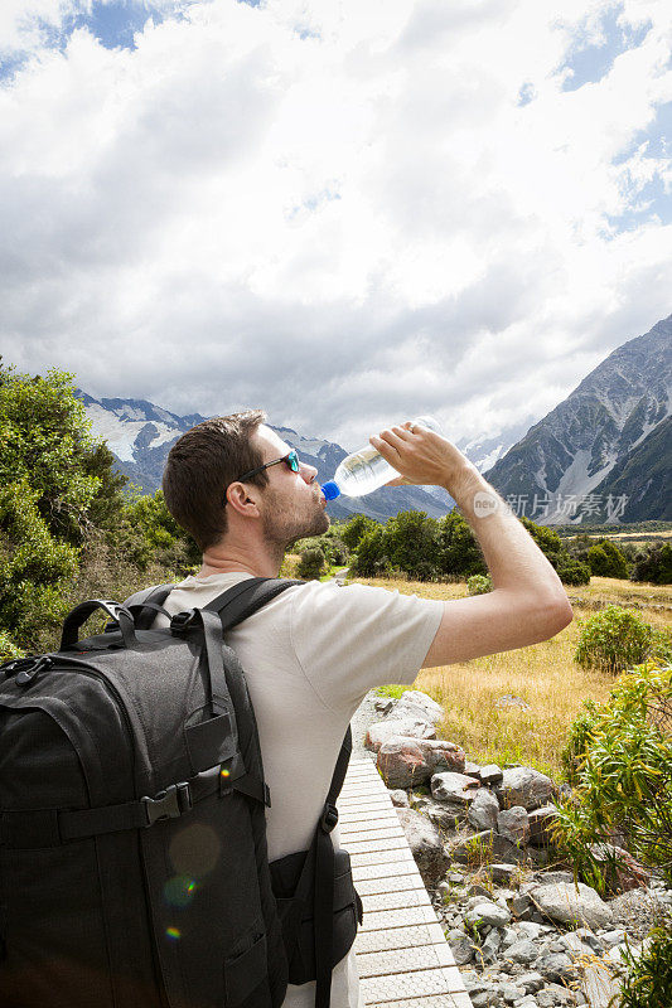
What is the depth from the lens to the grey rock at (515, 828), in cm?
509.8
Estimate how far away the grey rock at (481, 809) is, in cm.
525.8
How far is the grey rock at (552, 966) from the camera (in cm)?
340.0
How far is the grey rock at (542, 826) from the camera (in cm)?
510.2
